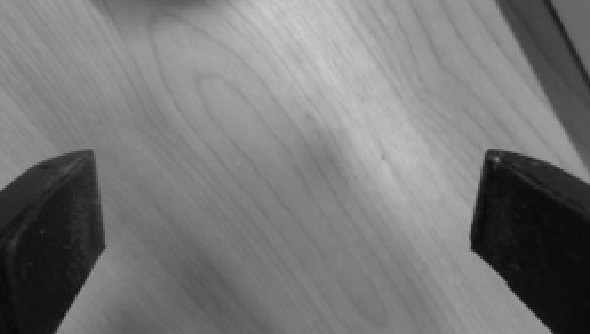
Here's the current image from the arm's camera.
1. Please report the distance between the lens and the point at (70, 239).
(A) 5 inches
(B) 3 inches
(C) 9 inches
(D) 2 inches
(B)
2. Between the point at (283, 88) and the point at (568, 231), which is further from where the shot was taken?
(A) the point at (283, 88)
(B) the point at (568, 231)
(A)
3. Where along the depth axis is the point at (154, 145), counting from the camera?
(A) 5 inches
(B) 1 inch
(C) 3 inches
(A)
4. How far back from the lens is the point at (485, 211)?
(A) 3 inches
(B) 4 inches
(B)
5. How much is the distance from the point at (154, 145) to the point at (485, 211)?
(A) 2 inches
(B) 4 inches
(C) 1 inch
(B)
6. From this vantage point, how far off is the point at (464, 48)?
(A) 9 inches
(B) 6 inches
(B)
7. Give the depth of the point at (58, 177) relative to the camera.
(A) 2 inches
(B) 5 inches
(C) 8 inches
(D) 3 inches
(D)
